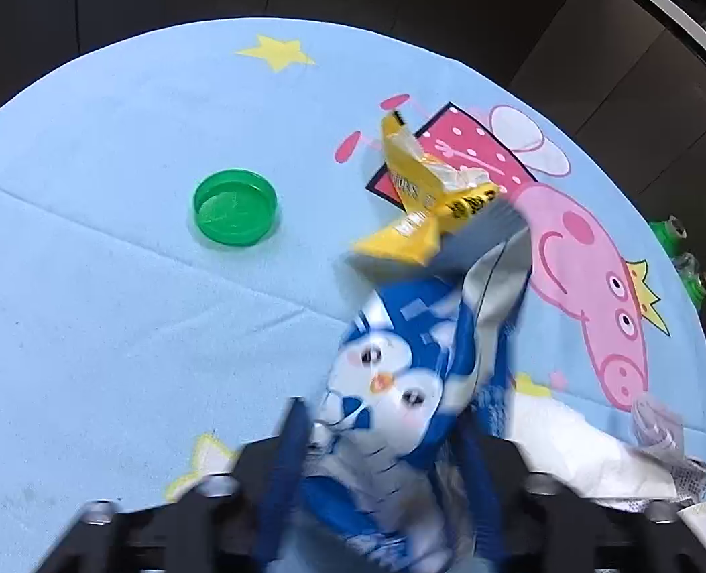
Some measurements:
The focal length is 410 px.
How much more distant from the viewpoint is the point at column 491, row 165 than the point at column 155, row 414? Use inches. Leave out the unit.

4.9

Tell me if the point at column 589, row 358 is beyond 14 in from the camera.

no

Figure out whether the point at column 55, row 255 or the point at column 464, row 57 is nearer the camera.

point at column 55, row 255

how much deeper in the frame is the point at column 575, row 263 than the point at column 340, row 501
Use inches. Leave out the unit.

5.0

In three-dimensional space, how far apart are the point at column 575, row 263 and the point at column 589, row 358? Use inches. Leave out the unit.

2.5

